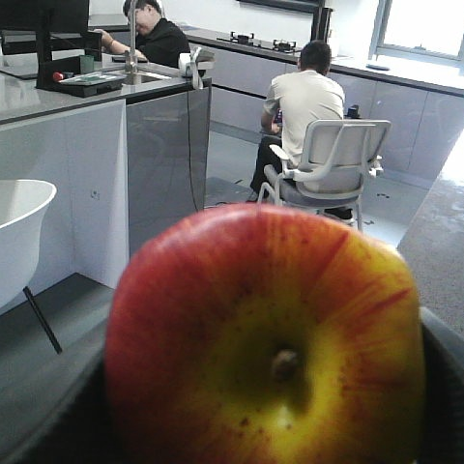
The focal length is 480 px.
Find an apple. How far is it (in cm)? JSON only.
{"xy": [269, 349], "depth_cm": 9.3}
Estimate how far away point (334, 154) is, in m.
2.24
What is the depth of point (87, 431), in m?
0.08
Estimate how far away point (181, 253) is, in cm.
9.3
